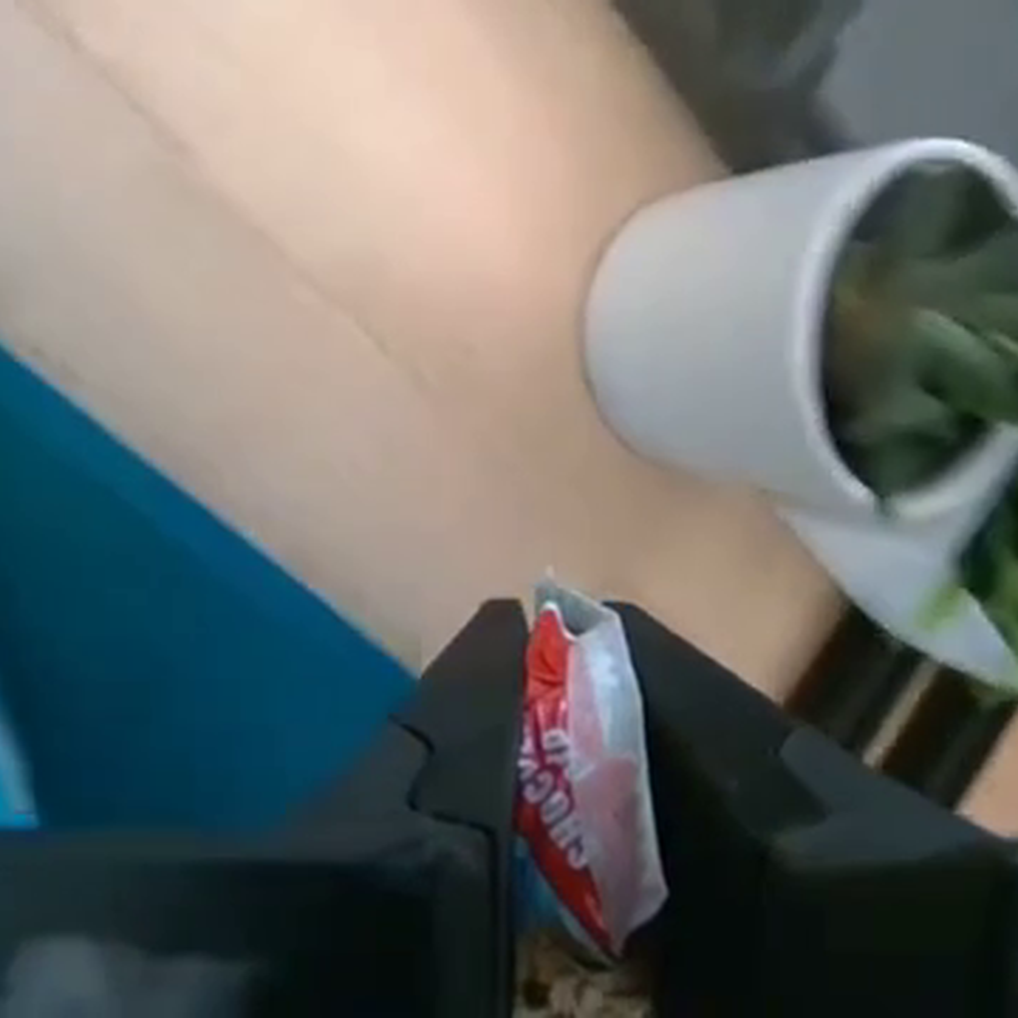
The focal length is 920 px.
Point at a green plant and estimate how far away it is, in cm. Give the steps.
Position in the image: (960, 354)
Edges: (942, 167), (1003, 422)
Size in pixels = √((1003 − 942)² + (422 − 167)²) = 262 px
True size ≈ 5.3 cm
Depth = focal length × true size ÷ size in pixels = 920 × 5.3 ÷ 262 = 18.6 cm
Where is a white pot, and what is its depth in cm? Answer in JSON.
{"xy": [708, 298], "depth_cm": 19.6}
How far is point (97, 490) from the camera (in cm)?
18.6
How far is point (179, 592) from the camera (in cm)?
19.8
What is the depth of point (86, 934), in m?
0.036
